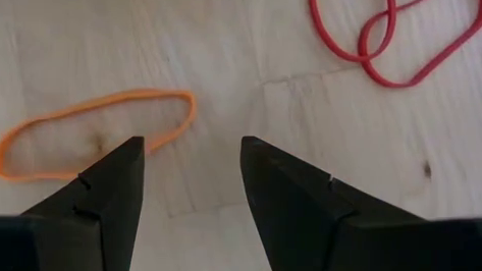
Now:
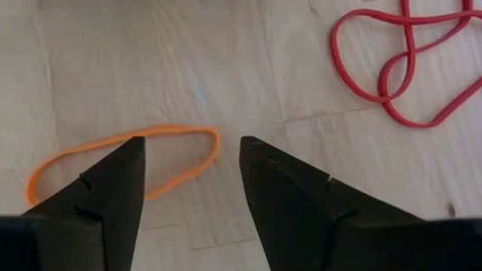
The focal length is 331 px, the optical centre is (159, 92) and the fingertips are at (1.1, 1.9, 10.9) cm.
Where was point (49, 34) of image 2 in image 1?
out of view
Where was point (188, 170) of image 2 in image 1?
[163, 135]
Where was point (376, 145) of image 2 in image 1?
[355, 106]
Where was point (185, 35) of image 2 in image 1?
out of view
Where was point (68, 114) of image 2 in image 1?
[37, 81]
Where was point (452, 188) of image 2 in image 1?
[429, 147]
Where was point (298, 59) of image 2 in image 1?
[276, 19]
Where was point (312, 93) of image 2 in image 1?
[290, 54]
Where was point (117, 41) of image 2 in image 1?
[87, 3]
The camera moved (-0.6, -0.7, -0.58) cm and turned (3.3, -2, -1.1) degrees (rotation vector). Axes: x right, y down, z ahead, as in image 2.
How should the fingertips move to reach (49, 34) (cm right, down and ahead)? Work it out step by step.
In image 1: out of view, so can't triangulate
Depth ≈ 14.1 cm
Right of the camera = (x - centre x) × depth / focal length = (49 - 159) × 14.1 / 331 = -4.7 cm
Down from the camera = (y - centre y) × depth / focal length = (34 - 92) × 14.1 / 331 = -2.5 cm
From the fingertips = (right, down, depth) - fingertips = (-4.7, -2.5, 14.1) - (1.1, 1.9, 10.9) = (-5.8, -4.4, 3.2) cm
Between the fingers? no
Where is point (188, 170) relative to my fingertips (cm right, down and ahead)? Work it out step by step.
In image 1: (163, 135)
Lens distortion: small
Corrected for the turn = (163, 135) rotated by (-3.3, 2, 1.1) degrees = (174, 155)
Parallax in y = 155 - 170 = -15 px
Pixels from centre = 155 - 92 = 63 px
Depth = (focal length × move down - pixels from centre × move ahead) / parallax = (331 × (-0.7) - 63 × (-0.58)) / (-15) = (-231.7 - (-36.54)) / (-15) = -195.16 / (-15) = 13.0 cm
Right of the camera = (x - centre x) × depth / focal length = (188 - 159) × 13.0 / 331 = 1.1 cm
Down from the camera = (y - centre y) × depth / focal length = (170 - 92) × 13.0 / 331 = 3.1 cm
From the fingertips = (right, down, depth) - fingertips = (1.1, 3.1, 13.0) - (1.1, 1.9, 10.9) = (0.0, 1.2, 2.1) cm
Between the fingers? no
